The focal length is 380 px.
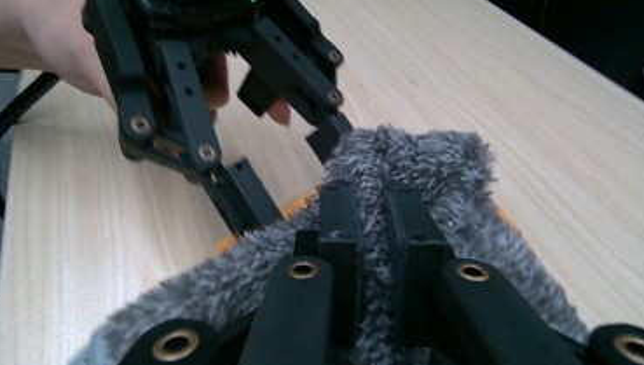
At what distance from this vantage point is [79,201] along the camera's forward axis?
240 millimetres

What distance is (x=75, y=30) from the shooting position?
0.177 metres

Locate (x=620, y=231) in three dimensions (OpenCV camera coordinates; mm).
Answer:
(226, 37, 281)

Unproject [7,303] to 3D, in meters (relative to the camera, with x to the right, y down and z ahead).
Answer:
(-0.159, 0.061, 0.193)

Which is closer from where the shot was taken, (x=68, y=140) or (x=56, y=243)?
(x=56, y=243)

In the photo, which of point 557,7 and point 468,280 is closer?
point 468,280

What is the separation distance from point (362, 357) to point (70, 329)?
0.585 feet

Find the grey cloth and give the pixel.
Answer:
(412,163)

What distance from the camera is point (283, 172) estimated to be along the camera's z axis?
280 millimetres

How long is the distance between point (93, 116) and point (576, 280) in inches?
14.46

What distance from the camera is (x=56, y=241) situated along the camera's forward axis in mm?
220

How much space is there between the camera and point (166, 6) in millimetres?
137

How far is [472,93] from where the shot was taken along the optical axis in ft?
1.274

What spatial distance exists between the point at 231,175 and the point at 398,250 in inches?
2.93

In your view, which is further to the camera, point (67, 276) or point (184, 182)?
point (184, 182)

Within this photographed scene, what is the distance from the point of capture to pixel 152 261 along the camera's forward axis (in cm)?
21.9

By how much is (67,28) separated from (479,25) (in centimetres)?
49.3

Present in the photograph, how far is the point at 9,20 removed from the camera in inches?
7.76
